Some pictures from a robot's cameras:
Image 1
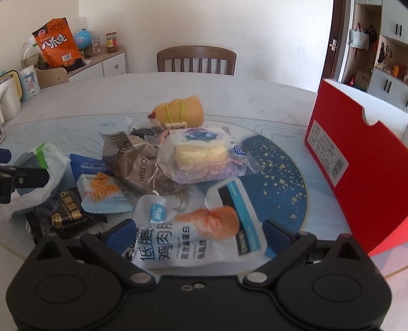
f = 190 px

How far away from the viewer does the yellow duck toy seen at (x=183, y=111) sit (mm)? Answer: 251mm
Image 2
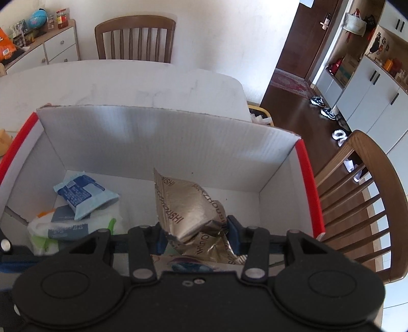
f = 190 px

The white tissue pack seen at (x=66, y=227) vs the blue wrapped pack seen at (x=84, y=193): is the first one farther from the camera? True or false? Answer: false
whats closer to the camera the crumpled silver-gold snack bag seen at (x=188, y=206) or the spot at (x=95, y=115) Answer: the crumpled silver-gold snack bag seen at (x=188, y=206)
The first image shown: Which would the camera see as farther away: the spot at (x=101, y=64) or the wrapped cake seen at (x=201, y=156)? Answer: the spot at (x=101, y=64)
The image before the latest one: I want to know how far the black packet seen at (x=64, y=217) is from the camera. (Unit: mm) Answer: 127mm
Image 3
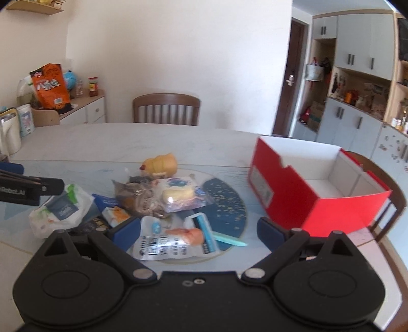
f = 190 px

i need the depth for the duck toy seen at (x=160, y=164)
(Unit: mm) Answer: 370mm
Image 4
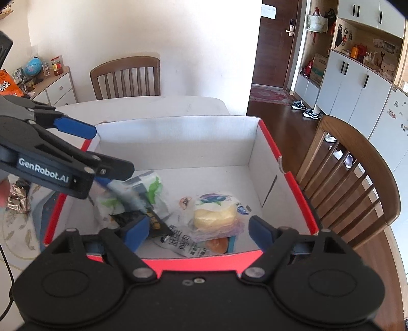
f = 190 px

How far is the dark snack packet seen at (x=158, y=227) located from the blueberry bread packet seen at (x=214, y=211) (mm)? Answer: 75mm
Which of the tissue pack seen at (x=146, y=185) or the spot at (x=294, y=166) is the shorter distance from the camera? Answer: the tissue pack seen at (x=146, y=185)
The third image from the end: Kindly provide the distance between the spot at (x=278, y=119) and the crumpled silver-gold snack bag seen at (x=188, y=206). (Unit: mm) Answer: 1791mm
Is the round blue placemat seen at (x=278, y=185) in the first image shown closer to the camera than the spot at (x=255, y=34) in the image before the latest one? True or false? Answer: true
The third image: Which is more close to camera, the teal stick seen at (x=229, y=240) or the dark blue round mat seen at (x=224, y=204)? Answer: the teal stick
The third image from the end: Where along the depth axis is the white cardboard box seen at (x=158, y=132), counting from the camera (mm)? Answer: 166mm
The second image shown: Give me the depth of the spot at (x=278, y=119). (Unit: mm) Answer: 1650mm
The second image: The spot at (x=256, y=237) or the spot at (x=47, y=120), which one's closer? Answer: the spot at (x=256, y=237)
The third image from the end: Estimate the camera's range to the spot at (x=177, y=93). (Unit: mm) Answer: 346mm
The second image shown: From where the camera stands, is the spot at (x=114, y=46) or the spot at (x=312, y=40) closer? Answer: the spot at (x=114, y=46)
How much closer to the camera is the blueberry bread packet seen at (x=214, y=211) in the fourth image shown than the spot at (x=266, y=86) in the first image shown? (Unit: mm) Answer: 284mm
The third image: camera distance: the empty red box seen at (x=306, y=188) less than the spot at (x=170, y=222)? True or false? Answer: true
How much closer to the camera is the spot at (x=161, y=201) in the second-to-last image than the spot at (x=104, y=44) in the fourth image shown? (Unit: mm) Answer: 591mm
